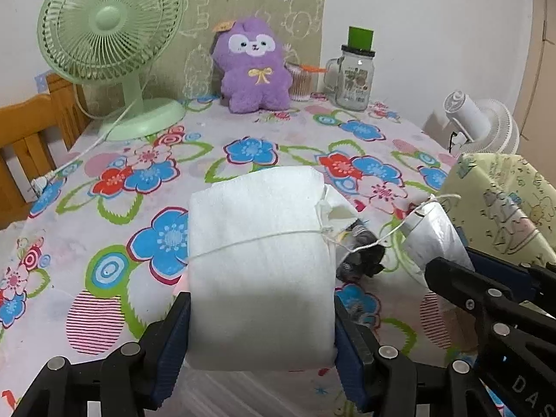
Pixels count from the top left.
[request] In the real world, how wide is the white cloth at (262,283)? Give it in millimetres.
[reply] Close to 63 mm.
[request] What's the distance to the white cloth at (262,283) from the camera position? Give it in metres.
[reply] The white cloth at (262,283) sits about 0.100 m away.
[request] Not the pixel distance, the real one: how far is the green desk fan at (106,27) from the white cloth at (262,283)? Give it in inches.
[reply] Straight line: 14.3 in.
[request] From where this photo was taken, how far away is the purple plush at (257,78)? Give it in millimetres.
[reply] 422 mm from the camera.
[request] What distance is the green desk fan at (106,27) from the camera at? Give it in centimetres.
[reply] The depth is 22.5 cm.
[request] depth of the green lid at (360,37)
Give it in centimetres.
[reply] Depth: 39.2 cm.
